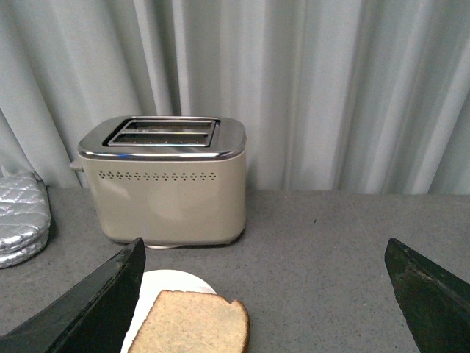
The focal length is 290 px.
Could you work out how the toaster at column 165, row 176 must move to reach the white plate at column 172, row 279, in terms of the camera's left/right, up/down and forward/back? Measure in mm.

6 to the right; 152 down; 13 forward

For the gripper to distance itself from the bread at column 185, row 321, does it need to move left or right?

right

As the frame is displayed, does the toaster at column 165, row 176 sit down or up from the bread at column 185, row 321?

up

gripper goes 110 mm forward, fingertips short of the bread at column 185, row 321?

Yes

